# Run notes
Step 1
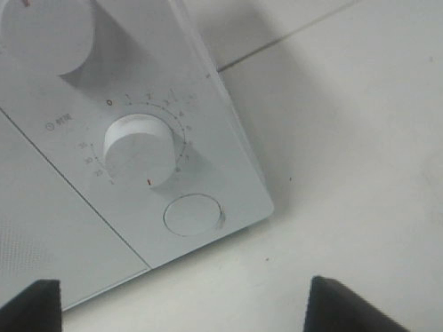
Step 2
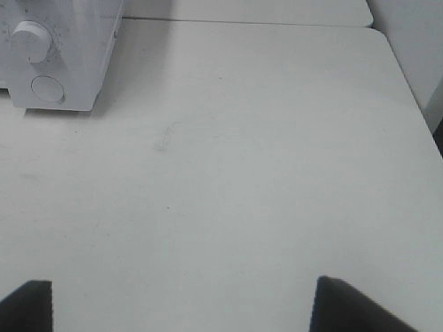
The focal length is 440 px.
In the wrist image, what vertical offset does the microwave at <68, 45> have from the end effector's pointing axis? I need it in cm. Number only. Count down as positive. -5.3
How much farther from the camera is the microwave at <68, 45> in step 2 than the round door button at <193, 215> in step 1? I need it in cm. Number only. 18.4
